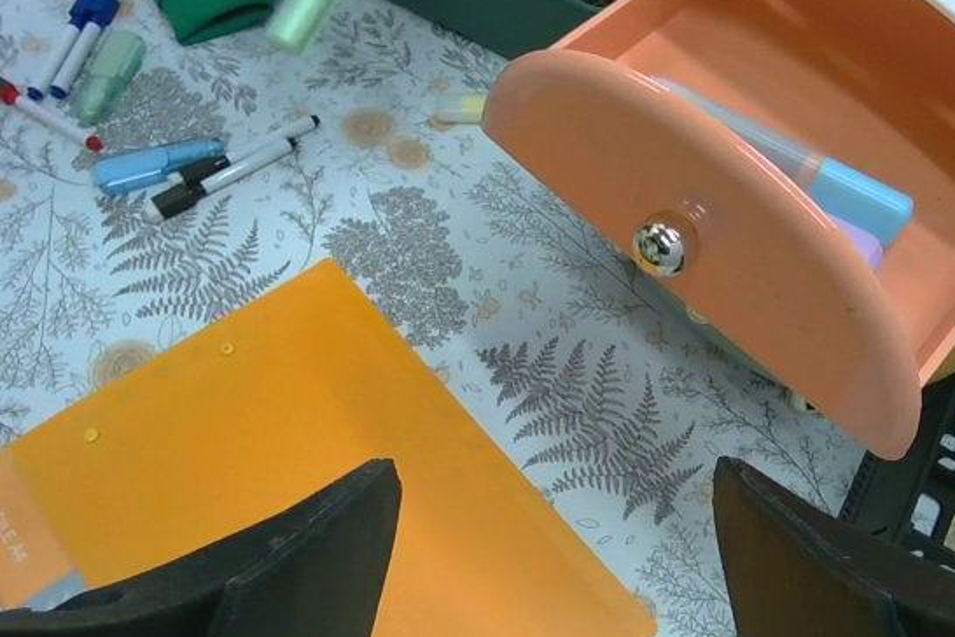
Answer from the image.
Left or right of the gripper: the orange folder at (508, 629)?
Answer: left
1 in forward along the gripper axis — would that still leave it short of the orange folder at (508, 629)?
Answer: yes
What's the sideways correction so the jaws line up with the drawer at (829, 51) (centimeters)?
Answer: 12.4 to the right
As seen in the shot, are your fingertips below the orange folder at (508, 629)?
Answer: no
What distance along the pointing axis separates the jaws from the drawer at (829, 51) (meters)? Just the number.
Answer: 0.239
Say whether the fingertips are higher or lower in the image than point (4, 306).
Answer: lower
